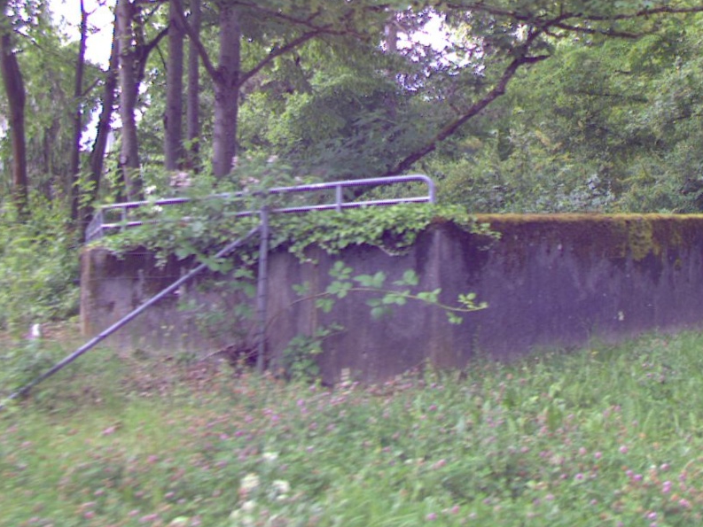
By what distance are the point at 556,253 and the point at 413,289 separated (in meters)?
1.57

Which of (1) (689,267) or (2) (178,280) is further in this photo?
(1) (689,267)

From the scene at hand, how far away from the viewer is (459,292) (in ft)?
19.5

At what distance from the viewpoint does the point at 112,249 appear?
6970mm

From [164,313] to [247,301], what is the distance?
927 millimetres

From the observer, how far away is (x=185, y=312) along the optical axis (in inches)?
264

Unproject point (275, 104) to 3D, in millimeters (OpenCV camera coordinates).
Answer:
(-2242, -4521, 25489)

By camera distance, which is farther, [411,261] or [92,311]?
[92,311]

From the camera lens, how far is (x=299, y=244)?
6254 mm

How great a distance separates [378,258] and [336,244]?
32 centimetres

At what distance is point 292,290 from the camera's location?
6.38m

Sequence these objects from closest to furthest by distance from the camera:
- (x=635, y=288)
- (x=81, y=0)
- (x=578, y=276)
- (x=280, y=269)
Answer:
(x=280, y=269) < (x=578, y=276) < (x=635, y=288) < (x=81, y=0)

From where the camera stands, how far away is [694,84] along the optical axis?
17996 millimetres

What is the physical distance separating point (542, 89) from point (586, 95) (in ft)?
4.11

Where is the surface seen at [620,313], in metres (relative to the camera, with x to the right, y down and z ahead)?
(2.17, 0.37, 7.21)

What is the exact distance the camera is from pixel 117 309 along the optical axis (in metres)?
6.98

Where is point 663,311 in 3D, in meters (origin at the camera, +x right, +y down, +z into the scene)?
(2.67, 0.38, 7.63)

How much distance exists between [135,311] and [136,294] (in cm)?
12

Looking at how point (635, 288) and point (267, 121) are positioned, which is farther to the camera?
point (267, 121)

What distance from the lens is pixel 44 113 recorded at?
18858mm

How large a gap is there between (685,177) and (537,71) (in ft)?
17.7

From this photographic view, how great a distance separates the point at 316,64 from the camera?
21.9 meters

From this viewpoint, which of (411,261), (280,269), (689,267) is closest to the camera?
(411,261)
